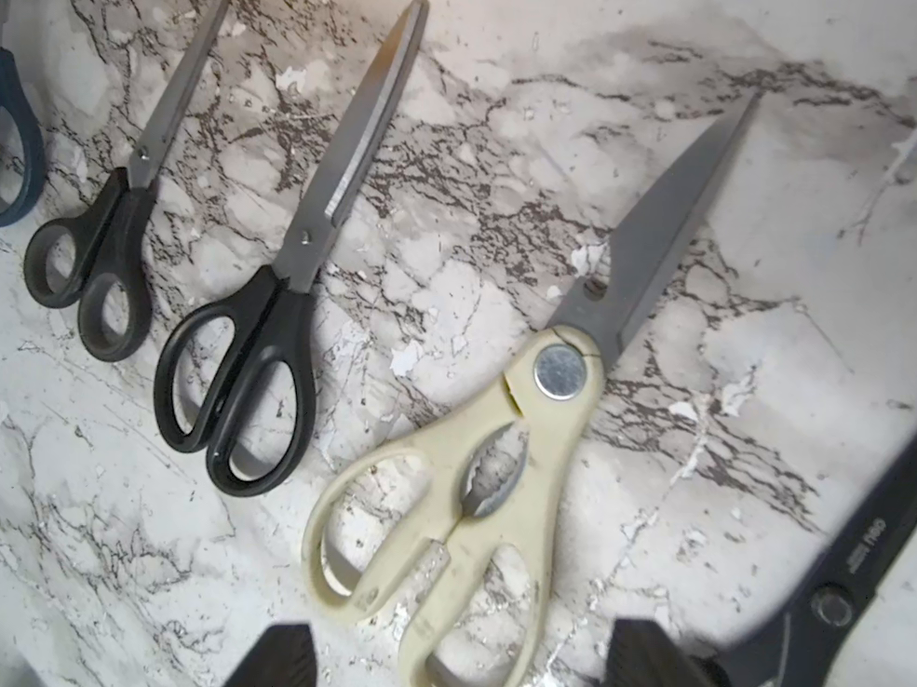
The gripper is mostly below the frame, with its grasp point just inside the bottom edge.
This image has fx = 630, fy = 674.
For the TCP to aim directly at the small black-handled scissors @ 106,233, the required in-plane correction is 5.0 inches to the left and 0.2 inches up.
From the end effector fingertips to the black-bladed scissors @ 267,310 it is 5.5 inches.
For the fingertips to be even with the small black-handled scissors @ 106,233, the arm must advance 6.4 inches.
